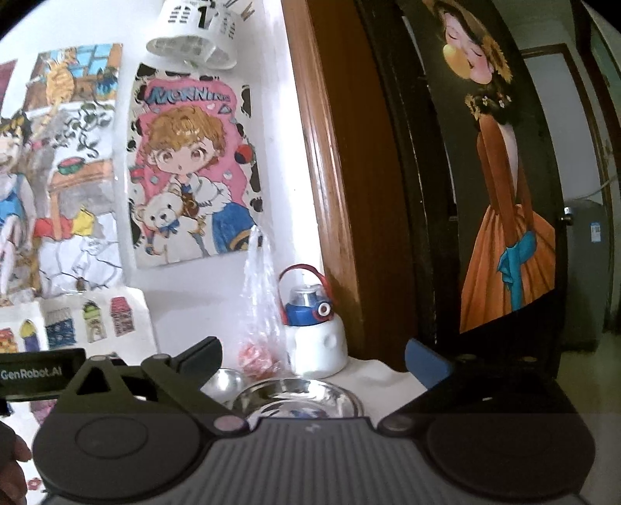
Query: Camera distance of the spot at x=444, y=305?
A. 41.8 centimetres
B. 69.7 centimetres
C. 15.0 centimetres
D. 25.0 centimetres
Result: B
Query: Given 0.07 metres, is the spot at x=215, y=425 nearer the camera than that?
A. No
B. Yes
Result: B
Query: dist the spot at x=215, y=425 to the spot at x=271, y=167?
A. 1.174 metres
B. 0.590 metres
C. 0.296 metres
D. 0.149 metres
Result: B
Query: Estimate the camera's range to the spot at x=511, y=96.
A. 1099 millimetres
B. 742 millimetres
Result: B
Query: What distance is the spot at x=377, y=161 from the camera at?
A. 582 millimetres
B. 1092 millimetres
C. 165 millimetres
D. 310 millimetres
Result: A
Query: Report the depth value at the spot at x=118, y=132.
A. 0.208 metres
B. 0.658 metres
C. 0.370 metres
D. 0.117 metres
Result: C
